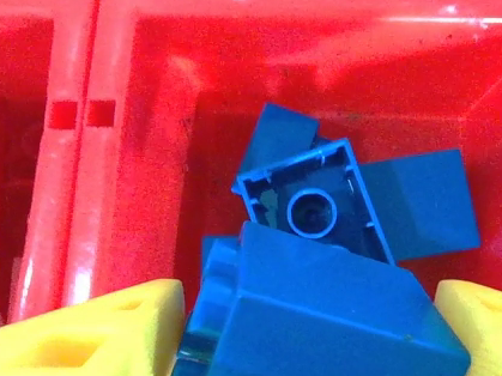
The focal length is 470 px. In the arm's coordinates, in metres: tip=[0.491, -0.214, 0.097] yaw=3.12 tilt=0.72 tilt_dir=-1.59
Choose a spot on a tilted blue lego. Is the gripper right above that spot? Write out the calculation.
Tilted blue lego: at (320, 343)
Where the gripper would land: (311, 305)
Error right in the picture ≈ 0.001 m
Error up in the picture ≈ -0.003 m
Picture right, in the arm's axes = (cos(yaw), sin(yaw)) = (cos(3.12), sin(3.12)) = (-1.000, 0.022)
Picture up, in the arm's axes = (-sin(yaw), cos(yaw)) = (-0.022, -1.000)
Move = error right · picture right + error up · picture up = 0.001 · (-1.000, 0.022) + (-0.003) · (-0.022, -1.000) = (-0.001, 0.003) m
New position = tip + move = (0.491, -0.214) + (-0.001, 0.003) = (0.490, -0.211) m
Distance to move = √((-0.001)² + 0.003²) = 0.003 m
Lined up (within 0.02 m)? 0.003 < 0.02, so yes
